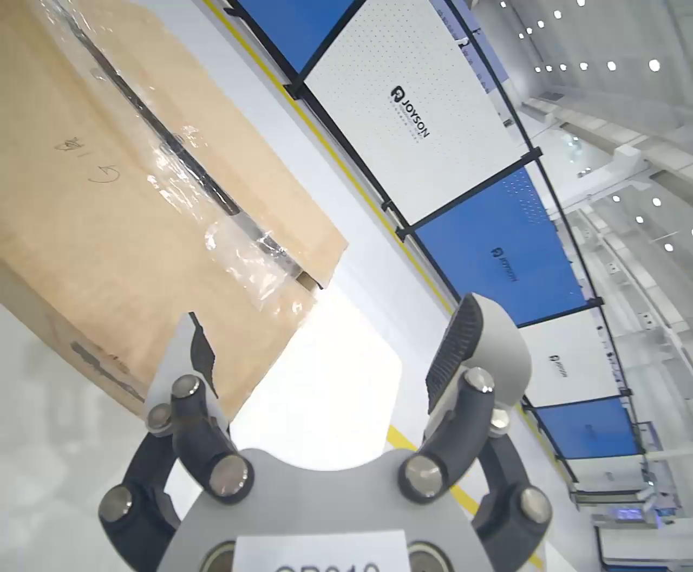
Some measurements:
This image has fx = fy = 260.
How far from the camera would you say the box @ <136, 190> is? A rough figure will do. 16 cm
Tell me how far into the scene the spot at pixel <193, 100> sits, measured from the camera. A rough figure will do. 22 cm
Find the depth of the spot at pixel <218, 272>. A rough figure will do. 18 cm
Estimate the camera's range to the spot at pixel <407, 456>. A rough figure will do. 6 cm
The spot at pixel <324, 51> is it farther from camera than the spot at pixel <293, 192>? Yes
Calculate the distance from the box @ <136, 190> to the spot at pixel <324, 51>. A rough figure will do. 234 cm
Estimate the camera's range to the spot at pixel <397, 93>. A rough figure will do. 183 cm
